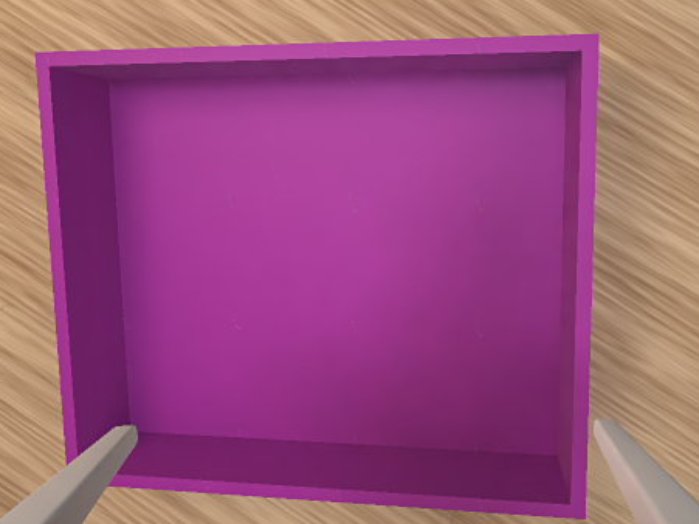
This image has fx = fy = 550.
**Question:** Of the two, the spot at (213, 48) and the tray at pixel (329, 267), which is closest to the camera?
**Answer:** The spot at (213, 48).

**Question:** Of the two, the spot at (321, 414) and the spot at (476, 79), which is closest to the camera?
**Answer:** The spot at (476, 79).

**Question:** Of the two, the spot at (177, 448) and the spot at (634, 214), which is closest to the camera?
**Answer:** The spot at (634, 214).

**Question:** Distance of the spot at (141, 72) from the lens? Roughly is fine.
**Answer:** About 26 centimeters.

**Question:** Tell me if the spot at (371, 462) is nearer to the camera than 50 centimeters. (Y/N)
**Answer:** Y.

